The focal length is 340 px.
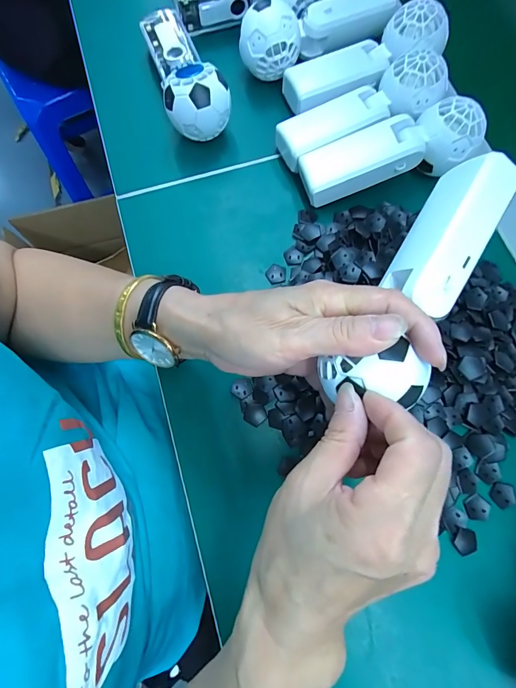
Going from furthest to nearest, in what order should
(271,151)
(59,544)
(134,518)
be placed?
(271,151) > (134,518) > (59,544)

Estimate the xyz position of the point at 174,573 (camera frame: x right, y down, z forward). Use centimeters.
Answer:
(-7.0, 19.2, 28.8)

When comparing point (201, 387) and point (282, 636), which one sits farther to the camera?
point (201, 387)

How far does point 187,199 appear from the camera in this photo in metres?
0.36

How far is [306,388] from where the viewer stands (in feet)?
0.94

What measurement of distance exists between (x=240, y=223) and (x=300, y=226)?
0.195 ft

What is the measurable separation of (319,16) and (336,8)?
20 millimetres

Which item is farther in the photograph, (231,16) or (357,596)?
(231,16)

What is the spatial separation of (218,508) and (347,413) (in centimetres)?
15.1

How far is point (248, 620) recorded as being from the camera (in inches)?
6.37

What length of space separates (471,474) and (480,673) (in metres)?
0.13

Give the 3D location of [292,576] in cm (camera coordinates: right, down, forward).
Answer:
(1.5, 10.0, 14.8)

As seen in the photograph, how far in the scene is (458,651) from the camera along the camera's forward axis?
24.1cm

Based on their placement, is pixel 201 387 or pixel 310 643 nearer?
pixel 310 643

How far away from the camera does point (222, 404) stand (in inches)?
11.46

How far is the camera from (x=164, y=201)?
35.8 centimetres

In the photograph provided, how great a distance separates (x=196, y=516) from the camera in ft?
0.88

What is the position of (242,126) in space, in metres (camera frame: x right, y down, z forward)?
(-0.017, -0.240, 0.380)

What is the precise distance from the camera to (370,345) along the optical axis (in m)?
0.17

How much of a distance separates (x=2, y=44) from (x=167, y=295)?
0.94 meters

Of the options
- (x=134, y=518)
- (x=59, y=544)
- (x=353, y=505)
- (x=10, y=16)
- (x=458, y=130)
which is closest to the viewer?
(x=353, y=505)

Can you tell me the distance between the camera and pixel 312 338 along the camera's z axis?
0.582 feet

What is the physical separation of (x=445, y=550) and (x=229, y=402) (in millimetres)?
199
